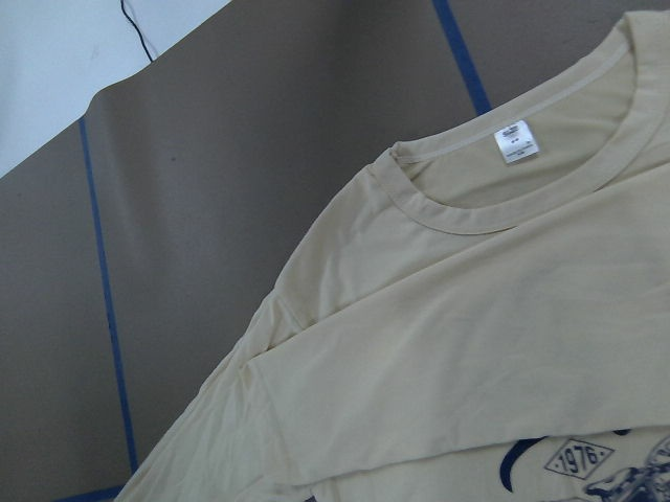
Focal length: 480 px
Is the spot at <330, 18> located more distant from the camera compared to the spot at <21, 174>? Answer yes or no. no
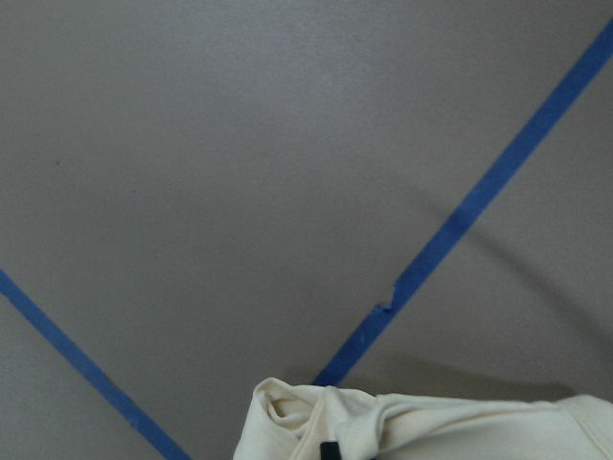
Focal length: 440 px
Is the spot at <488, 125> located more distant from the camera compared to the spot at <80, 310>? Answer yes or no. no
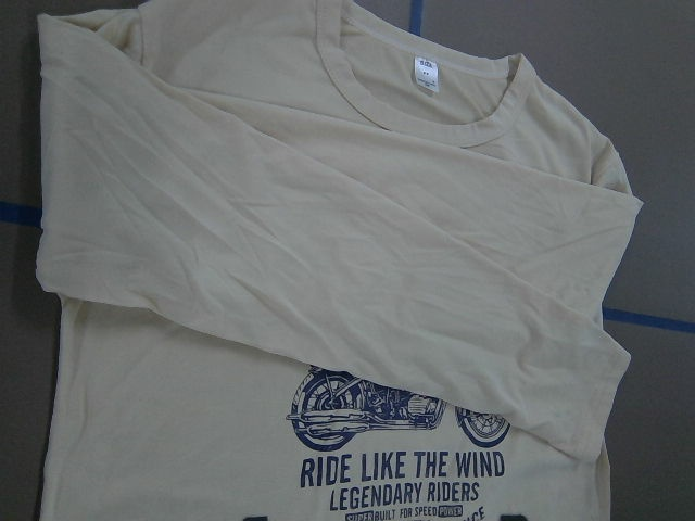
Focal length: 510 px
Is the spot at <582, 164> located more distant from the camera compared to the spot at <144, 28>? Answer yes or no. yes
